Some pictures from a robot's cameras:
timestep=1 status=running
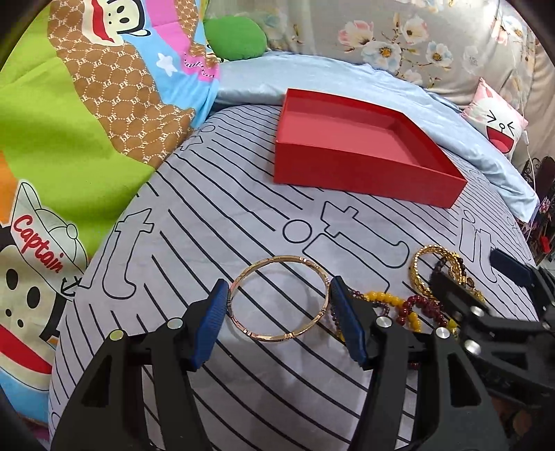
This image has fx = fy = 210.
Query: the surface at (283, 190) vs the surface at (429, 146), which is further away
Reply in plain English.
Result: The more distant is the surface at (429, 146).
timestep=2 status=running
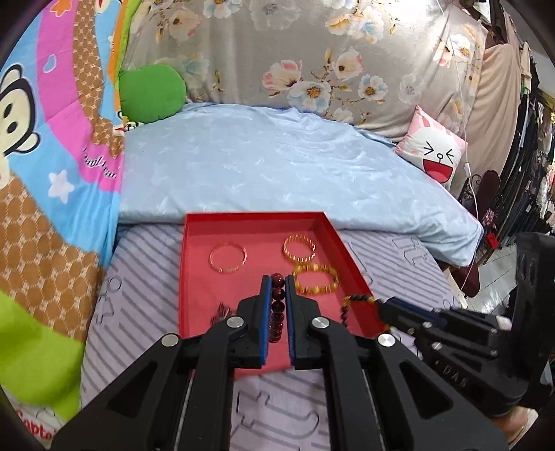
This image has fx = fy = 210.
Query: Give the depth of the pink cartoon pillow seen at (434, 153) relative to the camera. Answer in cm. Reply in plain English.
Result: Roughly 83.1 cm from the viewpoint.
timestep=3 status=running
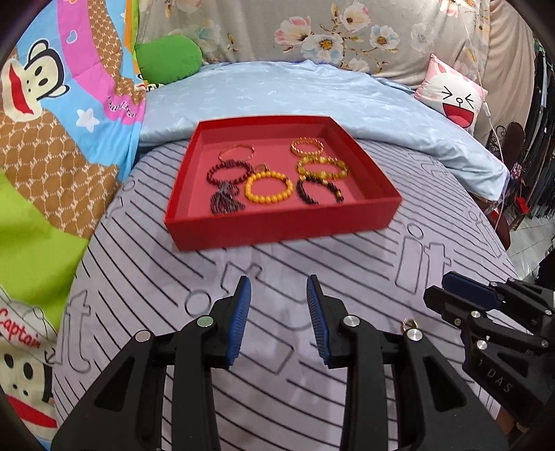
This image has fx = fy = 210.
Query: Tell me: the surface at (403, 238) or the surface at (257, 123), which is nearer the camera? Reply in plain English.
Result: Should be the surface at (403, 238).
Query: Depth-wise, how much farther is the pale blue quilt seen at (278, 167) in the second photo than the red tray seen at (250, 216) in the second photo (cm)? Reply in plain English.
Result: The pale blue quilt seen at (278, 167) in the second photo is farther by 16.4 cm.
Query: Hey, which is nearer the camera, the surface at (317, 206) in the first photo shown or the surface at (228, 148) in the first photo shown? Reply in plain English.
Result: It looks like the surface at (317, 206) in the first photo shown is nearer.
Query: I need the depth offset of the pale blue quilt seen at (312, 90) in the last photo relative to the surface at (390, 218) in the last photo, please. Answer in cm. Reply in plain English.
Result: It's 31.4 cm deeper.
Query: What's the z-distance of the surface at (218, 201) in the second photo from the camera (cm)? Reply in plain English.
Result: I'd estimate 36.7 cm.
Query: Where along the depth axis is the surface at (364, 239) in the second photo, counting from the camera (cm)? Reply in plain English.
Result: 41.6 cm or so.
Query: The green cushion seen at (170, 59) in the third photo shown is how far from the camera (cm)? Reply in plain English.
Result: I'd estimate 61.7 cm.
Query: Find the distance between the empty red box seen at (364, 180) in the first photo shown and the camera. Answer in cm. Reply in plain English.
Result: I'd estimate 20.5 cm.
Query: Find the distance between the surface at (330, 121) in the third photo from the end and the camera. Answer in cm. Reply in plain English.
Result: Looks like 35.2 cm.
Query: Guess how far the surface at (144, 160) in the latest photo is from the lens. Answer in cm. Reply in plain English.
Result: Maybe 32.2 cm.
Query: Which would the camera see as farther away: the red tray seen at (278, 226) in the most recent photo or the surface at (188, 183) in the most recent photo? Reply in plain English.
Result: That's the surface at (188, 183) in the most recent photo.
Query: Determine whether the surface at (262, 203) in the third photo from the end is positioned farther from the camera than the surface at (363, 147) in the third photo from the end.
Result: no
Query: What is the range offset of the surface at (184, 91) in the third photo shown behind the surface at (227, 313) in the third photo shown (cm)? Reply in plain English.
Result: 43.7 cm more distance.
